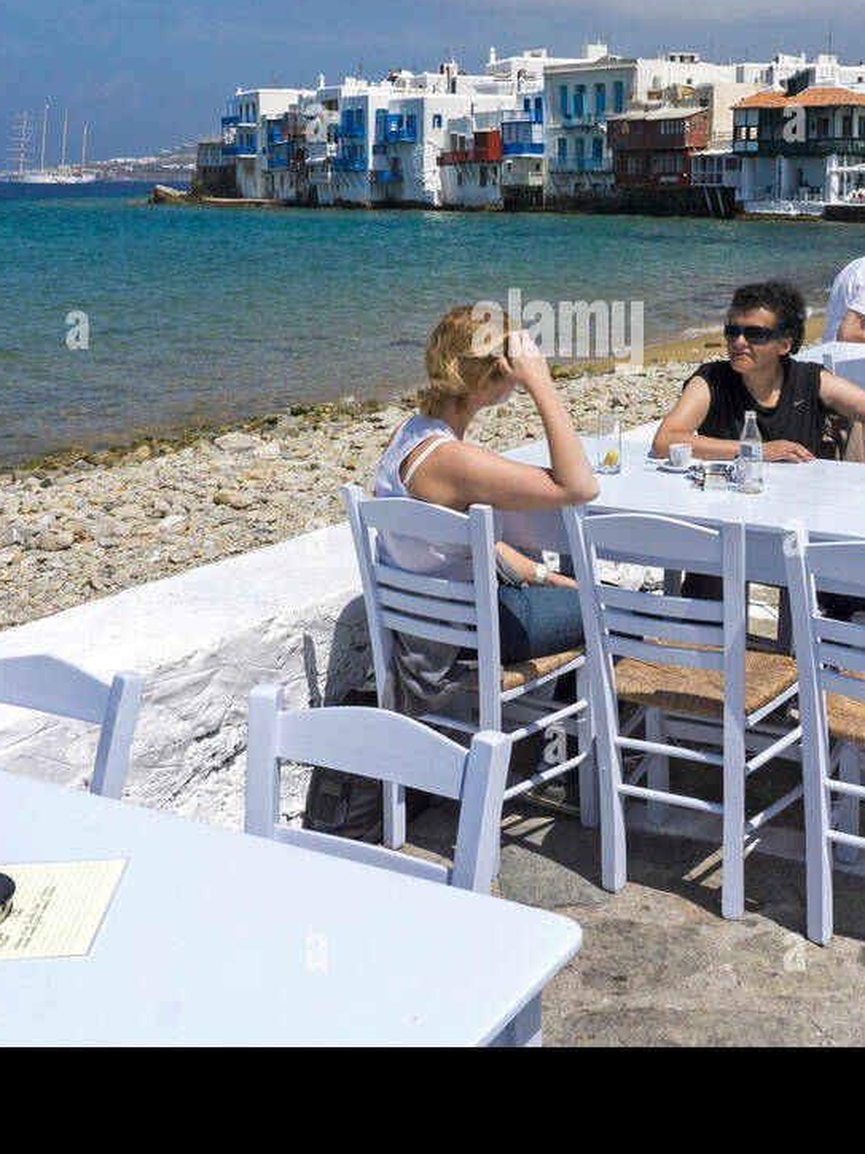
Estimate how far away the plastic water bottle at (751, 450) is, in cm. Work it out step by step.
Opposite edges: (749, 409), (749, 493)
Physical span ≈ 24.0 cm
Apparent span = 493 - 409 = 84 px
Focal length ≈ 1470 px
Distance from the camera = focal length · physical span / apparent span = 1470 · 24.0 / 84 = 420.0 cm
